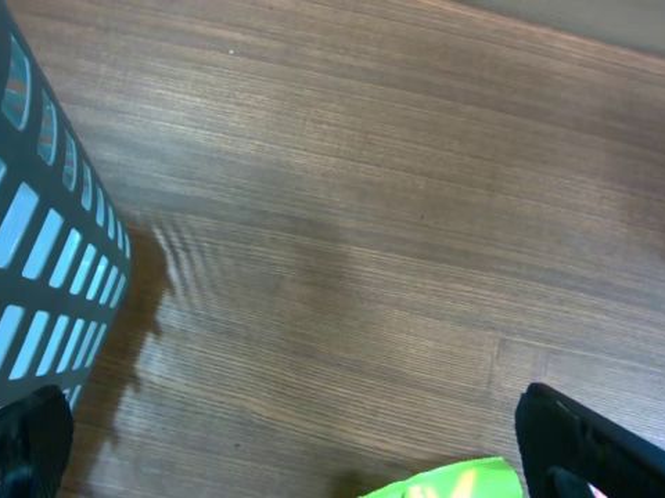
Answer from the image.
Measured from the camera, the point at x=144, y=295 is 12.3 inches away.
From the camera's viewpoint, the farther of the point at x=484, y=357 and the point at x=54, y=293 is the point at x=484, y=357.
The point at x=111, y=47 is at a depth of 14.1 inches.
